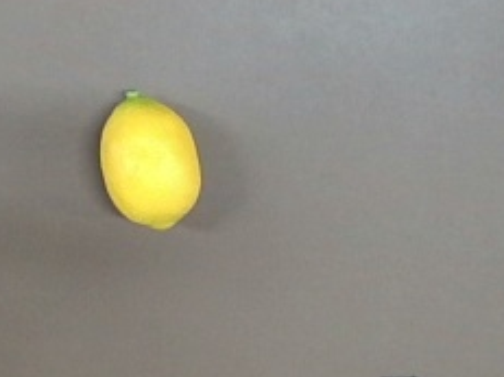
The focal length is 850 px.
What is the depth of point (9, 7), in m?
0.59
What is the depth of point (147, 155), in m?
0.54
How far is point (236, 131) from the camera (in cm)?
59.6
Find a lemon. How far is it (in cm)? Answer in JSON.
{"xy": [151, 168], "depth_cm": 54.2}
